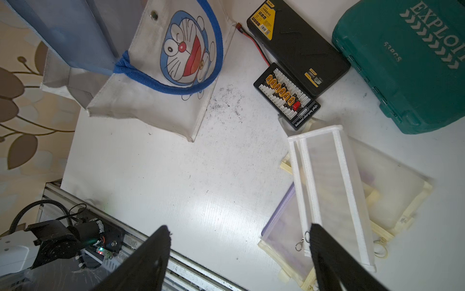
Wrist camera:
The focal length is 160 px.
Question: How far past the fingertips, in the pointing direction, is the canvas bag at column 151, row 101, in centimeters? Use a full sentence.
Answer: Along the tool axis, the canvas bag at column 151, row 101 sits beyond the tool tip by 23.3 cm.

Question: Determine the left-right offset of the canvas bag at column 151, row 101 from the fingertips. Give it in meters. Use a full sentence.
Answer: The lateral shift required before the jaws line up with the canvas bag at column 151, row 101 is 0.158 m to the left.

